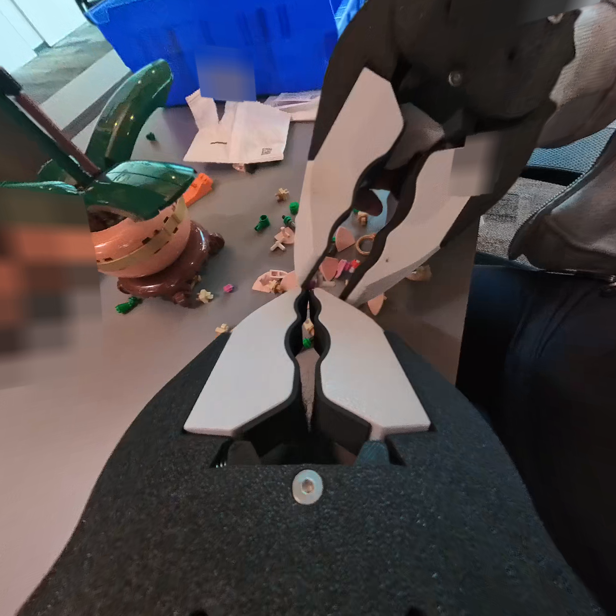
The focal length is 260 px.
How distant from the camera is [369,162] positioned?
11.1 centimetres

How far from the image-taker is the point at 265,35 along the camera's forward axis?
0.28 metres

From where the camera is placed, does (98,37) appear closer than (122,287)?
No

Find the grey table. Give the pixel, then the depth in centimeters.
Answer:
(150, 366), 19.2 centimeters

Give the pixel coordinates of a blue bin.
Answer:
(233, 50)

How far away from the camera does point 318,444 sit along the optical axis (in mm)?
150

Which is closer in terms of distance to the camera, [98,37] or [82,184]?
[82,184]

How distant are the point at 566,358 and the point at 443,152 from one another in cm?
22.4

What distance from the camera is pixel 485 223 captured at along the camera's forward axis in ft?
3.32

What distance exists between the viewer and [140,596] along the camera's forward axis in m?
0.04

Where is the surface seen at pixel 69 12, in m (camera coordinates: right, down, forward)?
(-3.080, -3.826, 3.341)

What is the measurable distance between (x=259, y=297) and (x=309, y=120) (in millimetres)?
233

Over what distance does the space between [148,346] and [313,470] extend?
0.639ft

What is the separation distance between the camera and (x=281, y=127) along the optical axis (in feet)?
0.96

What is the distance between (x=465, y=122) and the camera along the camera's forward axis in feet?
0.36

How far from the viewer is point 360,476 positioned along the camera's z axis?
0.168 ft

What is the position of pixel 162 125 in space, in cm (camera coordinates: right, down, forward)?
(-20.6, -25.8, 36.6)

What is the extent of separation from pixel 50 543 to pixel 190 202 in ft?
0.91

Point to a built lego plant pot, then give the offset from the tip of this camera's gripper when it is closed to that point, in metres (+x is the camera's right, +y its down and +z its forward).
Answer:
(143, 240), offset (-0.101, -0.033, 0.015)

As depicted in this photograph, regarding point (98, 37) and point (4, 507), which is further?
point (98, 37)
